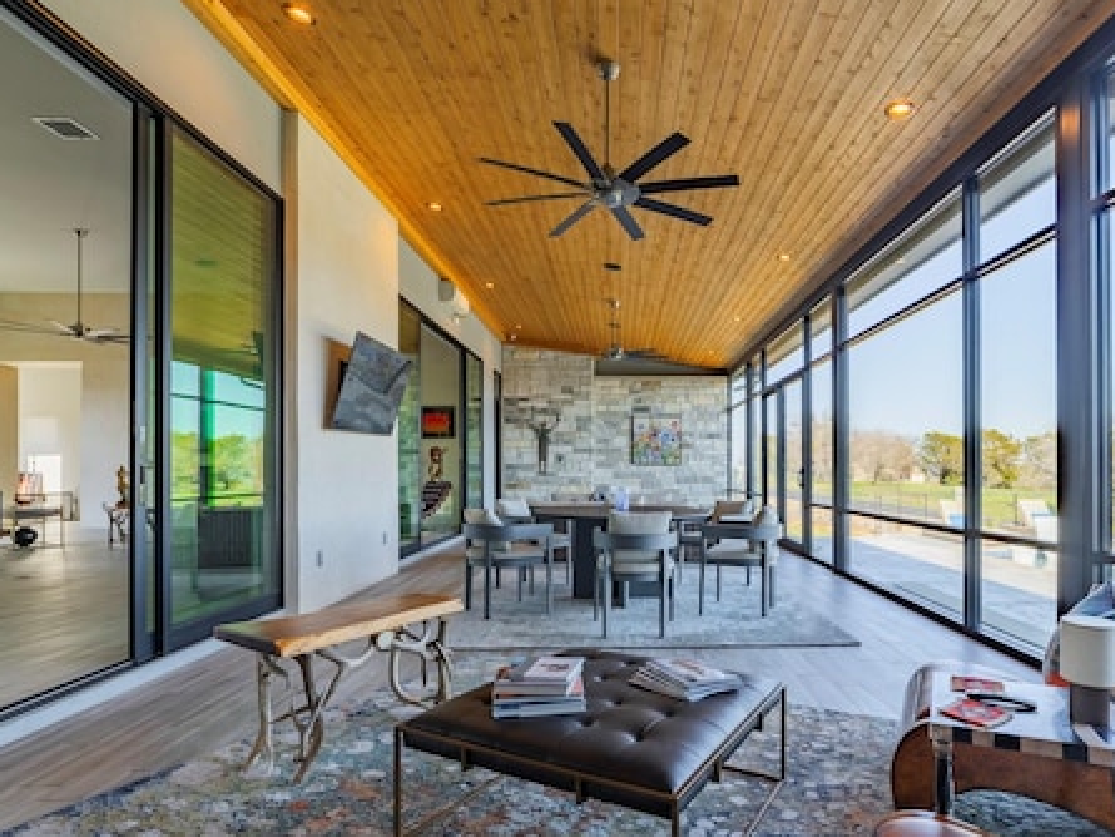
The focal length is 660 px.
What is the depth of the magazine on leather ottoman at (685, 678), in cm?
211.7
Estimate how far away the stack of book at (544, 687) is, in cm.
191.7
